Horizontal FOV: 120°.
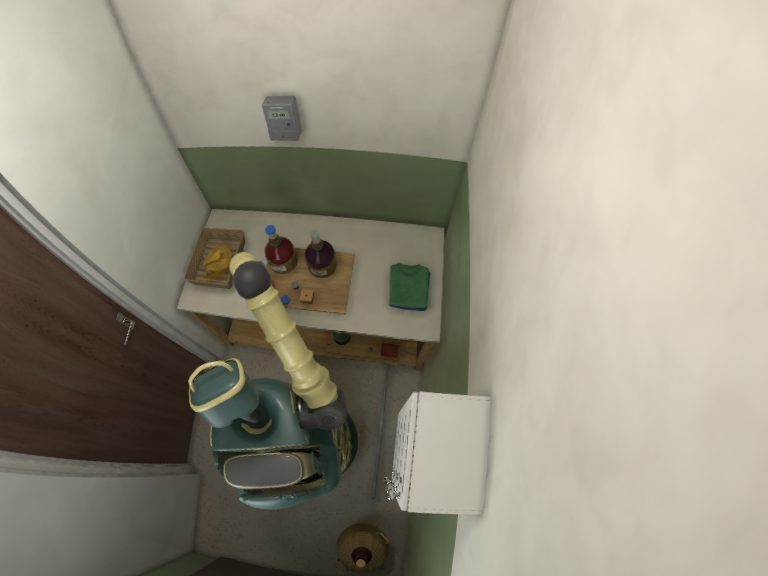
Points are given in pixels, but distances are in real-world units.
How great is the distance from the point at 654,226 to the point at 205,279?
1.979 m

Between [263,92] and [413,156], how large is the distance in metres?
0.707

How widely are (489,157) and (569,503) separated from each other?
104.1cm

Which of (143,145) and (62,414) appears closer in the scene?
(62,414)

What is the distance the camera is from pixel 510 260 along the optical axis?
851mm

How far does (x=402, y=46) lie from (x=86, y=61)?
1153mm

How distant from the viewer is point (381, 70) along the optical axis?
1.167 metres

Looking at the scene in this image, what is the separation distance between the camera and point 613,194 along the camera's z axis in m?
0.409

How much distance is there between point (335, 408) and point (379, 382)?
1.281 meters

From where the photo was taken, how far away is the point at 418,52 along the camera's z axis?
1081 mm

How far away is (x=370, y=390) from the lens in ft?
7.841

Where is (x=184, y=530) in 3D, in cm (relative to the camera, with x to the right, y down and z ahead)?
(-129.8, 157.8, 177.4)

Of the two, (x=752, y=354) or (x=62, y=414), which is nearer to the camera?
(x=752, y=354)

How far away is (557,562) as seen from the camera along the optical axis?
379 mm

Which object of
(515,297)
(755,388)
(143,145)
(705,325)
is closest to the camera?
(755,388)

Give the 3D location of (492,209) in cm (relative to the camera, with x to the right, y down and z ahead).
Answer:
(32.9, -23.8, 106.3)

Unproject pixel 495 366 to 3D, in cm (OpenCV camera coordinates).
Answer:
(27.9, 19.6, 87.5)

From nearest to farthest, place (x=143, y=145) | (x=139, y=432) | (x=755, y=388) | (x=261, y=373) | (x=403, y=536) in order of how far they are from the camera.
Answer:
(x=755, y=388) < (x=143, y=145) < (x=139, y=432) < (x=403, y=536) < (x=261, y=373)

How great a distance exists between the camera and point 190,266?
1.795 metres

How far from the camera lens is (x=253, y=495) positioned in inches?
39.44

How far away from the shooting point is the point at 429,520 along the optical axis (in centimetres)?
139.0

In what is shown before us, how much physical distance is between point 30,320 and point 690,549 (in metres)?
1.700

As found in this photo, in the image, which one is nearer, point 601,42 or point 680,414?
point 680,414
